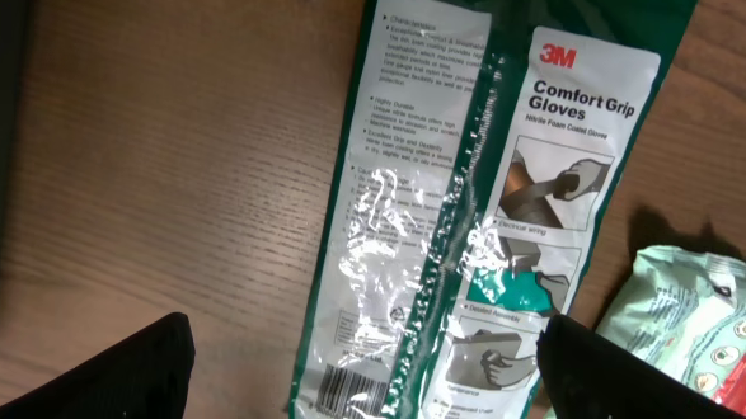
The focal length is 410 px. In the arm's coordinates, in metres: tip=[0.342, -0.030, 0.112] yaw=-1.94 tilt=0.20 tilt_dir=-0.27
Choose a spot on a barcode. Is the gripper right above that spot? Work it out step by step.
Barcode: at (350, 394)
Spot straight below the gripper: (365, 204)
Gap right in the image: about -0.007 m
Gap up in the image: about -0.110 m
Image right, in the arm's axes = (cos(yaw), sin(yaw)) = (cos(-1.94), sin(-1.94)) = (-0.361, -0.933)
Image up, in the arm's axes = (-sin(yaw), cos(yaw)) = (0.933, -0.361)
Move = gap right * image right + gap up * image up = -0.007 * (-0.361, -0.933) + (-0.110) * (0.933, -0.361) = (-0.100, 0.046) m
Goal = tip + move = (0.342, -0.030) + (-0.100, 0.046) = (0.242, 0.016) m
Distance to move = sqrt((-0.100)^2 + 0.046^2) = 0.110 m
Lined up (within 0.02 m)? 0.110 >= 0.02, so no
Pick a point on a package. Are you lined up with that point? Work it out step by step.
Package: at (516, 51)
Spot straight below the gripper: (365, 204)
Gap right in the image: about 0.065 m
Gap up in the image: about 0.071 m
Image right, in the arm's axes = (cos(yaw), sin(yaw)) = (cos(-1.94), sin(-1.94)) = (-0.361, -0.933)
Image up, in the arm's axes = (-sin(yaw), cos(yaw)) = (0.933, -0.361)
Move = gap right * image right + gap up * image up = 0.065 * (-0.361, -0.933) + 0.071 * (0.933, -0.361) = (0.043, -0.086) m
Goal = tip + move = (0.342, -0.030) + (0.043, -0.086) = (0.385, -0.116) m
Distance to move = sqrt(0.043^2 + (-0.086)^2) = 0.096 m
Lined up (within 0.02 m)? 0.096 >= 0.02, so no
